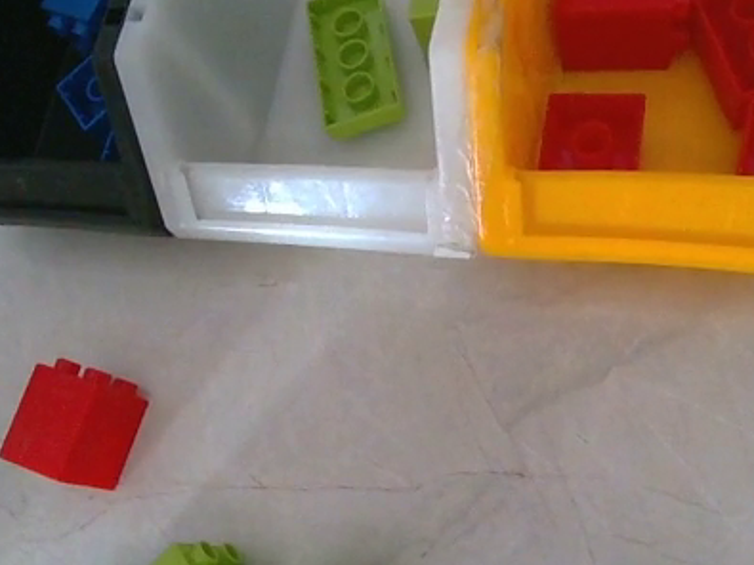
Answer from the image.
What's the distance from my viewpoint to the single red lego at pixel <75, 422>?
10.8 inches

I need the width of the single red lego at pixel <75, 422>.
1.7 inches

